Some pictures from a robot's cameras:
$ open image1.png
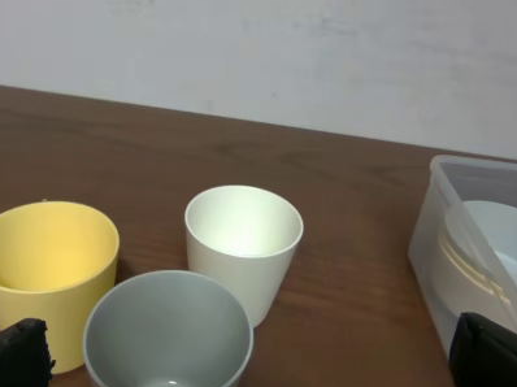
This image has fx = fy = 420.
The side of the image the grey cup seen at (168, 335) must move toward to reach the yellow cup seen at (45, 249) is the left.
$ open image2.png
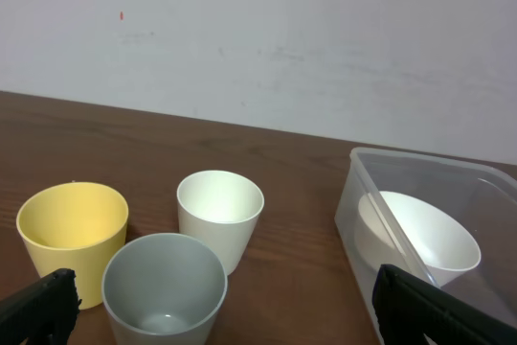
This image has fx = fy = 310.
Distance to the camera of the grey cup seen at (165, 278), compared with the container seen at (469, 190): closer.
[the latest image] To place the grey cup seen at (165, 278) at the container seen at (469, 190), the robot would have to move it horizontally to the right in the image.
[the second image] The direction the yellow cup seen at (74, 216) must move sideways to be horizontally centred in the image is right.
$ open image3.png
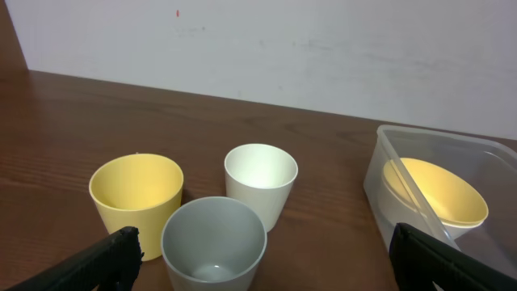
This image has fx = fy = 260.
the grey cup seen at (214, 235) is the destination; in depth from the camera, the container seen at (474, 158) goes closer
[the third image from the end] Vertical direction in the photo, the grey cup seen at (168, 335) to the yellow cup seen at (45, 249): up.
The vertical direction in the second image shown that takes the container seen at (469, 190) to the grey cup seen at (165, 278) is down.
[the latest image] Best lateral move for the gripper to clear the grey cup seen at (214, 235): right.
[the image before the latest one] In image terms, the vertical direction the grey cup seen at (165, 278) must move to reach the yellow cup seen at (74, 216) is up.
